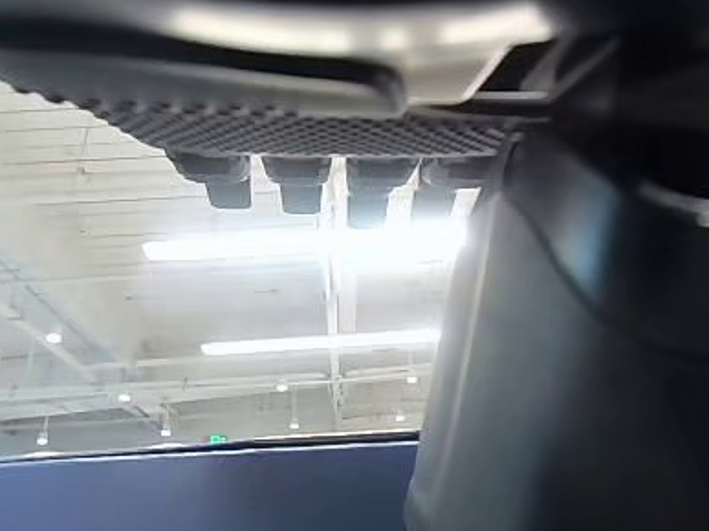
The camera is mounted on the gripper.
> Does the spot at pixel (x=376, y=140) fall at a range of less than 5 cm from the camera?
nope
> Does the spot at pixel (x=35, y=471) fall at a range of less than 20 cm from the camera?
yep
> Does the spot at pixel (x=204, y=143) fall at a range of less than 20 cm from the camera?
yep
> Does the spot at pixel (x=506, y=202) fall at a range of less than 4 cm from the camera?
nope
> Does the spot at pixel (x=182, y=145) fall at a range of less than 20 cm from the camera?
yep
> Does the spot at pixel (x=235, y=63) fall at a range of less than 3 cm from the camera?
nope
